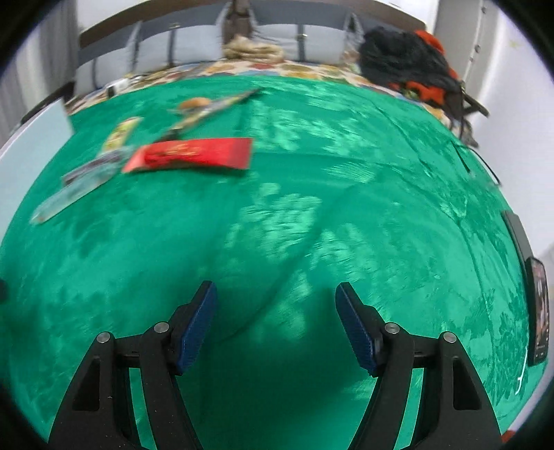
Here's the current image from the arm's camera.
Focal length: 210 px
How far is the spot at pixel (111,258) from where the picture was taken, in m? -> approximately 0.13 meters
Could you work out the distance between the spot at pixel (399,150) and the spot at pixel (167,364), in m? -> approximately 0.32 meters
I want the one farther from the camera, the spot at pixel (351,187) or the spot at pixel (399,150). -> the spot at pixel (399,150)
Which object has the greater depth, the spot at pixel (167,364) or the spot at pixel (382,127)? -> the spot at pixel (382,127)
The spot at pixel (244,143) is how far from the camera, in m? -> approximately 0.19 meters
What's the z-distance of the spot at pixel (294,189) from the camera, in m? -> approximately 0.18 meters
Please give distance of the spot at pixel (294,189) from the spot at pixel (351,187). Give it in m. -> approximately 0.06 meters
Distance between the spot at pixel (111,258) and the spot at pixel (382,127) please
Give it in m. -> approximately 0.39 meters
